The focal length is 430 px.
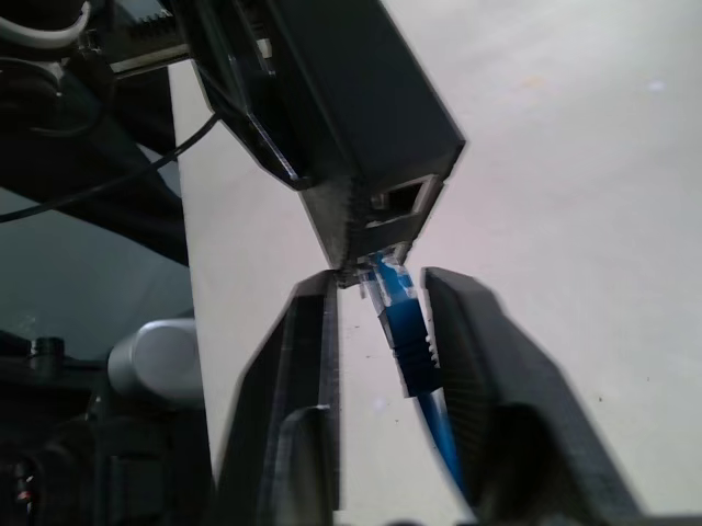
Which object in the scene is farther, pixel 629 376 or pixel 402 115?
pixel 629 376

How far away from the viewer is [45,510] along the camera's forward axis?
0.26 metres

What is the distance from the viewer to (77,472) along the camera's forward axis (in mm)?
286

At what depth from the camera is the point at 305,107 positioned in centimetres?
7.8

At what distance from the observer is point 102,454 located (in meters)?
0.30

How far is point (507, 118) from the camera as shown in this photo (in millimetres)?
247

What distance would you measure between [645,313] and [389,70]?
174 millimetres

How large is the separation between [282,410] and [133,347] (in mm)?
371

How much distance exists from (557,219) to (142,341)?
13.71 inches

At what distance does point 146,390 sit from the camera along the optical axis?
1.219ft

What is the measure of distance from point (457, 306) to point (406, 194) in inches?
0.88

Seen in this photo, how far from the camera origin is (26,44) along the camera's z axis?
0.647 feet

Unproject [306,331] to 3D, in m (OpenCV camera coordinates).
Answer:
(-0.007, 0.012, 0.075)

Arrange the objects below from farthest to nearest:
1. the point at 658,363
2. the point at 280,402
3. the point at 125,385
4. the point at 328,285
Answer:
the point at 125,385, the point at 658,363, the point at 328,285, the point at 280,402

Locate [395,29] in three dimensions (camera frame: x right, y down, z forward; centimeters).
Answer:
(0.8, -3.9, 7.2)

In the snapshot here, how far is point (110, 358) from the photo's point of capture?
15.64 inches

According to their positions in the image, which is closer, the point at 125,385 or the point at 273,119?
the point at 273,119

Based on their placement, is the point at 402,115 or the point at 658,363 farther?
the point at 658,363

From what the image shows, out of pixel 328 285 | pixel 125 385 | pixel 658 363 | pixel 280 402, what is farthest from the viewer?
pixel 125 385

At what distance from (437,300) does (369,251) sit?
1.7 cm

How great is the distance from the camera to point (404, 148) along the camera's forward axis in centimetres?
7.0

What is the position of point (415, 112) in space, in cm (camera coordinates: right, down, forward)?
(1.2, -2.5, 7.1)

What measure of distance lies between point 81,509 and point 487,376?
1.039 ft
